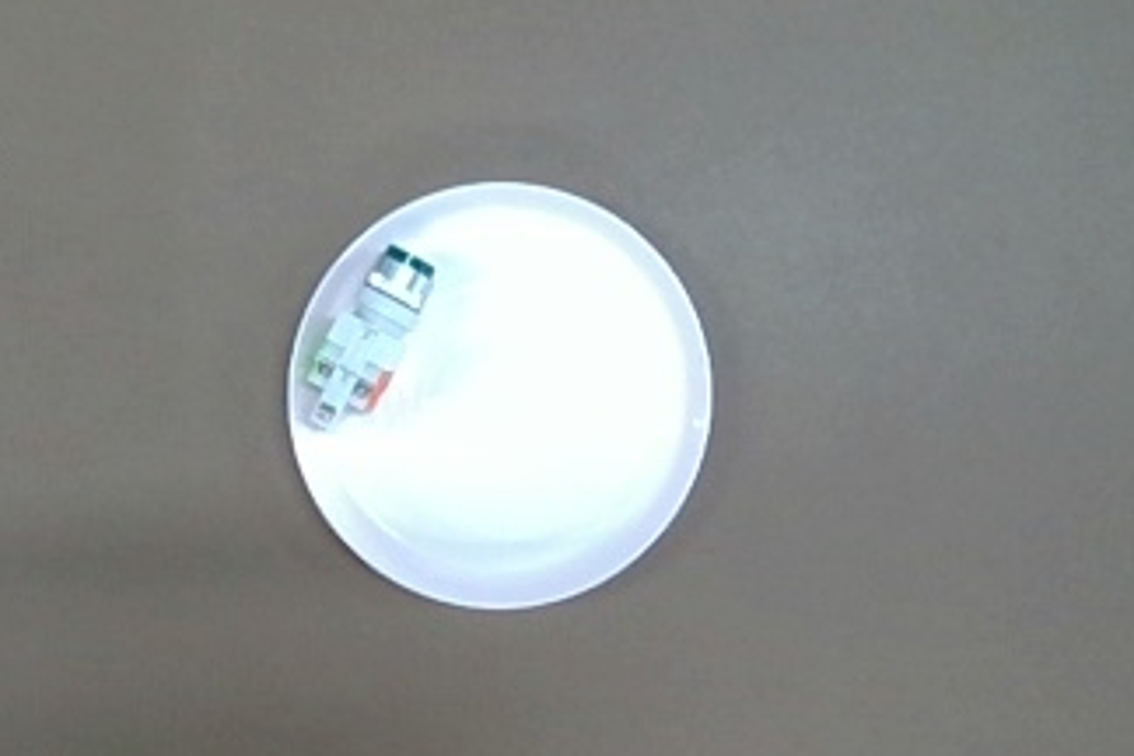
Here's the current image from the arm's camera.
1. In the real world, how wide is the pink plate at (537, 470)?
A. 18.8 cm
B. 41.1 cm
A
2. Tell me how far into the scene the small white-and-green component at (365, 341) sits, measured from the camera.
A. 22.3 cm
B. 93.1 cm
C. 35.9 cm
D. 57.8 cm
D
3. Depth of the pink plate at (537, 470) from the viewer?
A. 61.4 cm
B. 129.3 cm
A
